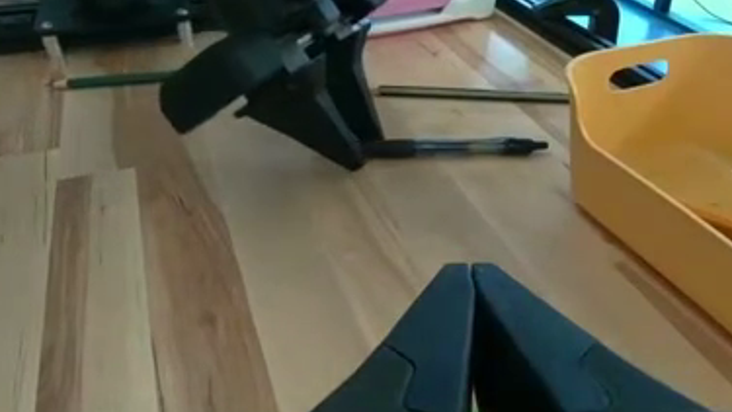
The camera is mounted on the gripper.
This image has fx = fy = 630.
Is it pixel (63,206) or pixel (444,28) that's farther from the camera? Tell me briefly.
That's pixel (444,28).
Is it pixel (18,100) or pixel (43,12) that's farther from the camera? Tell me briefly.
That's pixel (43,12).
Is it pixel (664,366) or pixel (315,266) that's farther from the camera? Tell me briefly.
That's pixel (315,266).
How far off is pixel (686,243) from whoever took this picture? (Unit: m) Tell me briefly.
Estimated at 0.279 metres.
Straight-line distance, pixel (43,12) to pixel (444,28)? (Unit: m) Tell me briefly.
I get 0.353 metres.
